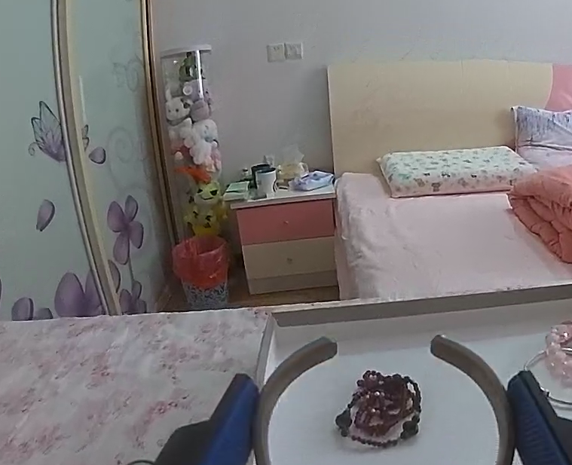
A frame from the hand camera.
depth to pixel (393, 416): 0.3 m.
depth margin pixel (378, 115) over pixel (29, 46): 1.0 m.
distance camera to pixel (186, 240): 2.4 m.
